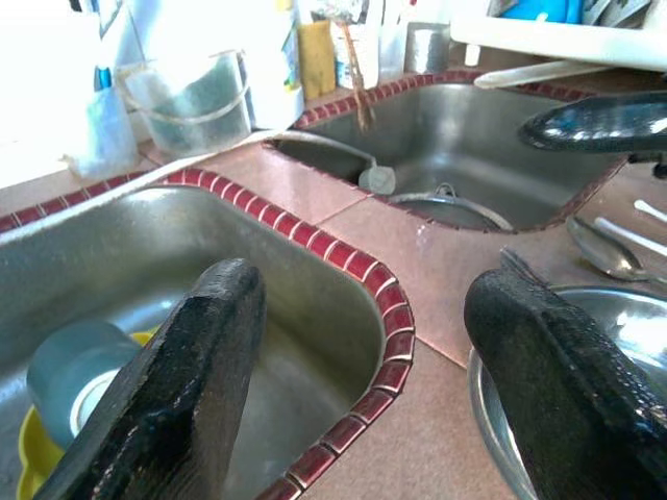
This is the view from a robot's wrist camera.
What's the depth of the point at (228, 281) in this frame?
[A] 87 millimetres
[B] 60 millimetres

[A]

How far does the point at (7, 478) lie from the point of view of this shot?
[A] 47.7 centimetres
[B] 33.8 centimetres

[B]

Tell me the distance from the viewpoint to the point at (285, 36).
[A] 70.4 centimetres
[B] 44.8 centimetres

[B]

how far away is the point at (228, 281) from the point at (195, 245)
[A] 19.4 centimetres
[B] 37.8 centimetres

[B]

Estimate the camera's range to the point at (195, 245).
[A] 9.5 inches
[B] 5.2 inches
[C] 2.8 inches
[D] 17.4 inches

[D]

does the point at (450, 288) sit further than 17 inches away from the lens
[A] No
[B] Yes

[A]

